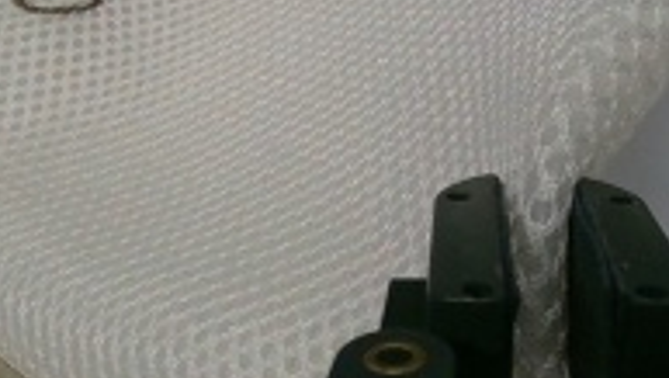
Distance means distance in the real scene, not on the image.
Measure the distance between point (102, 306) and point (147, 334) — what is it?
0.017 m

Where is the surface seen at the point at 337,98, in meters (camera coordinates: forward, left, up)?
(0.180, -0.002, 0.021)

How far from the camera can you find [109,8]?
0.709 feet

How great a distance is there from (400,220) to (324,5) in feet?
0.222

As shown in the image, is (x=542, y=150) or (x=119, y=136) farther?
(x=119, y=136)

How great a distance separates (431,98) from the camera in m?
0.167

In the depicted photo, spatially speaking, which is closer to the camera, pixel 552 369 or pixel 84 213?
pixel 552 369

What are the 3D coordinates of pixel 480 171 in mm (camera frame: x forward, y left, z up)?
(150, -30, 3)

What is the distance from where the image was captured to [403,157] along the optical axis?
16.4 centimetres

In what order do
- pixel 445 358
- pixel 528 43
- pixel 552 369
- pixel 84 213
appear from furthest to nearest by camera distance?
pixel 84 213 > pixel 528 43 > pixel 552 369 > pixel 445 358

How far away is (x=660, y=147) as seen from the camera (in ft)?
0.473

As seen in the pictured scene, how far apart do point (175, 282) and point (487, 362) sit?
0.102 metres

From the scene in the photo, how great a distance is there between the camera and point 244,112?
19.0cm

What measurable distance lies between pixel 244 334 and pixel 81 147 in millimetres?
79

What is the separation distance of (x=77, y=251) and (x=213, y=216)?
31 mm

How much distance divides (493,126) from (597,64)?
0.045m

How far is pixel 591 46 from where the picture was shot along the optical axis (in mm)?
113

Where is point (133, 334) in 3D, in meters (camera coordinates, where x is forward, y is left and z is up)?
(0.157, 0.039, -0.029)

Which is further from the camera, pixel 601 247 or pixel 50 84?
pixel 50 84

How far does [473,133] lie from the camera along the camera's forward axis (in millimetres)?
157

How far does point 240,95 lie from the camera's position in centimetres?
19.3

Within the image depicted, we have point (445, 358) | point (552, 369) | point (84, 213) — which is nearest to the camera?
point (445, 358)

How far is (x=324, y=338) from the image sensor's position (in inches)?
5.54
